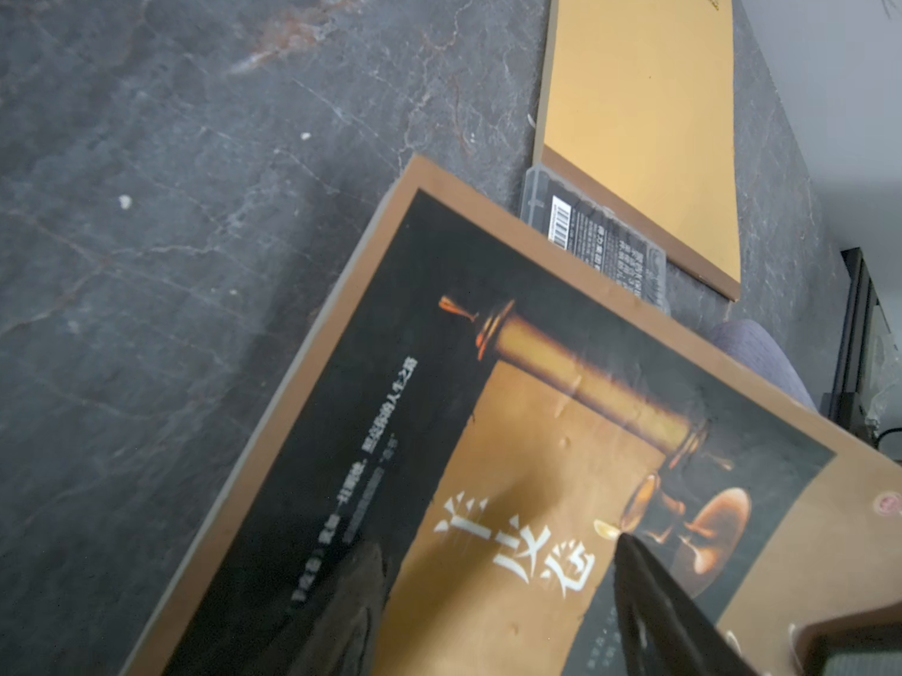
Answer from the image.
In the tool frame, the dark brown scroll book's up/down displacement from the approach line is 26 mm up.
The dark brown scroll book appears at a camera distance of 95 mm.
